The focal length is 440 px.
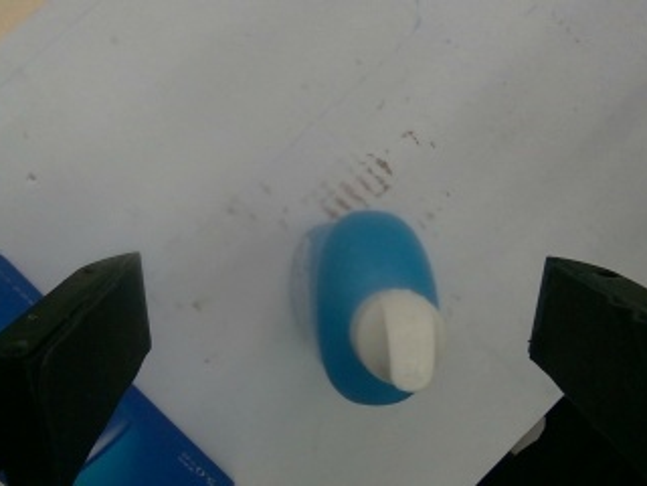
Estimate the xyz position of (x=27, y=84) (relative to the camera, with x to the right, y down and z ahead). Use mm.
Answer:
(-222, -119, 313)

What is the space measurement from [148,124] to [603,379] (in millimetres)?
326

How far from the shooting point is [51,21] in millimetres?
316

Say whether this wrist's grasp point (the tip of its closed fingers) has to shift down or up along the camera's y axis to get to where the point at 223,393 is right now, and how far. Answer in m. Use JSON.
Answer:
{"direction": "down", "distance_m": 0.107}

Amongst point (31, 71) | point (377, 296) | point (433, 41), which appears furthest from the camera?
point (433, 41)

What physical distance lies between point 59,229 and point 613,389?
343 millimetres

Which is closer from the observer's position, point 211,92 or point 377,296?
point 377,296

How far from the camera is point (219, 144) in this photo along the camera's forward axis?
0.332m

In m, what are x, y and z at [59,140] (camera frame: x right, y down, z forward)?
(-0.198, -0.077, 0.315)

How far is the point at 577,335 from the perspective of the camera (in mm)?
85

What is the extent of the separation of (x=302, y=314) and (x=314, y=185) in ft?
0.331

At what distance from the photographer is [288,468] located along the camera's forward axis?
1.105ft

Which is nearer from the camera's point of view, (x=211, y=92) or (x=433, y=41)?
(x=211, y=92)

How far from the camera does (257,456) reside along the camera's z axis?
0.333m

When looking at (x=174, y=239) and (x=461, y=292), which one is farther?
(x=461, y=292)

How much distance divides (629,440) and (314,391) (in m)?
0.285

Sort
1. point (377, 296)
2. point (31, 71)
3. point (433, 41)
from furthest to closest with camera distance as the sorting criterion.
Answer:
point (433, 41), point (31, 71), point (377, 296)

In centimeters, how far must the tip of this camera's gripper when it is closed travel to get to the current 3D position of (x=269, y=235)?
22.7

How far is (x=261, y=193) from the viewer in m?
0.336

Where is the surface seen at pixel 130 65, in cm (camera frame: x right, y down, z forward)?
(-14.7, -13.5, 32.4)

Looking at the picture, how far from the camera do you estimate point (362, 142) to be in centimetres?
34.9

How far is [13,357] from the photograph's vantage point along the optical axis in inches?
2.23

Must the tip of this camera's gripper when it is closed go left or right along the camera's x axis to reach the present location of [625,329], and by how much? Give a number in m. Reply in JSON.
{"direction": "right", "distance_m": 0.047}

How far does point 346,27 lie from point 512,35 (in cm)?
13.8

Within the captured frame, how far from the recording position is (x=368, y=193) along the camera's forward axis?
0.349m

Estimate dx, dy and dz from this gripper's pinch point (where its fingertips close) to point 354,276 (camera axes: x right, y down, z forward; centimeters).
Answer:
(1.0, 0.5, 6.0)

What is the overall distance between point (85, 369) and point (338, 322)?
0.111m
